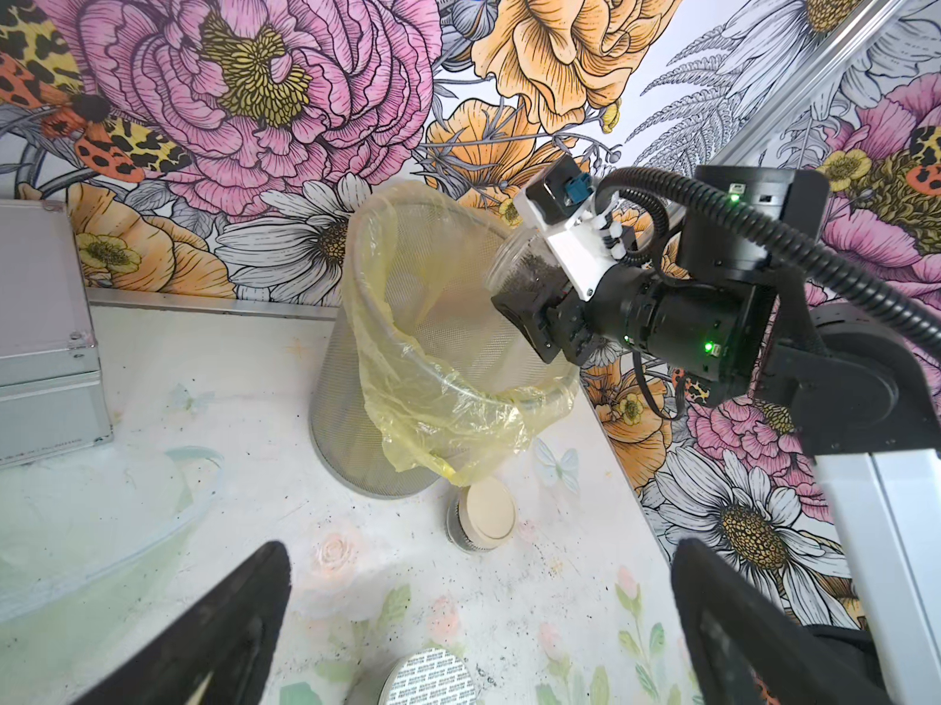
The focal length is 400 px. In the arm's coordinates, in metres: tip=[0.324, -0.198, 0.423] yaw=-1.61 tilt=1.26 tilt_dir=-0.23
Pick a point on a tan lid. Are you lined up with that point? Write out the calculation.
Tan lid: at (489, 515)
Where the gripper would land if lowered vertically: (258, 682)
Gap right in the picture ~ 0.202 m
Gap up in the picture ~ 0.154 m
Picture right, in the arm's axes = (cos(yaw), sin(yaw)) = (cos(-1.61), sin(-1.61)) = (-0.039, -0.999)
Picture up, in the arm's axes = (-sin(yaw), cos(yaw)) = (0.999, -0.039)
Move = gap right * picture right + gap up * picture up = 0.202 * (-0.039, -0.999) + 0.154 * (0.999, -0.039) = (0.146, -0.208) m
Target = tip + move = (0.324, -0.198) + (0.146, -0.208) = (0.470, -0.406) m
Length of the move = sqrt(0.146**2 + (-0.208)**2) = 0.254 m
Lined up (within 0.02 m)? 0.254 >= 0.02, so no
